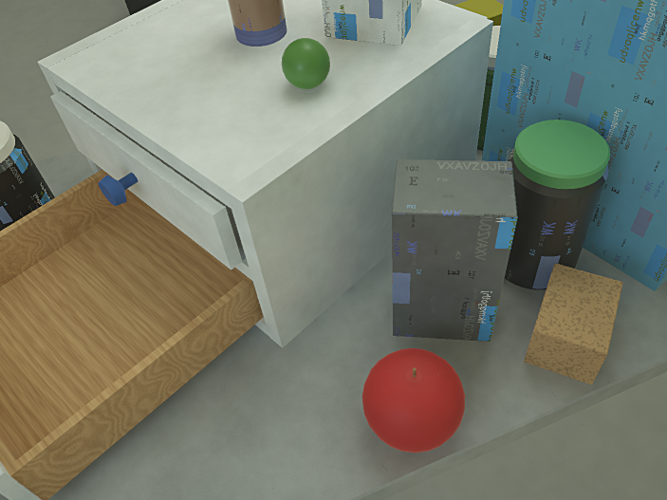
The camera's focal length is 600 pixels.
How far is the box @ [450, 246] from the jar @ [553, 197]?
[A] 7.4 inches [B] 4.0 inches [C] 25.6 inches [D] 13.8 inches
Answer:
[B]
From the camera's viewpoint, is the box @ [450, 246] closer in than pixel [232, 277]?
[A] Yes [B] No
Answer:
[A]
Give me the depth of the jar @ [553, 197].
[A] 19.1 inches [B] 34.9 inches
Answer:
[A]
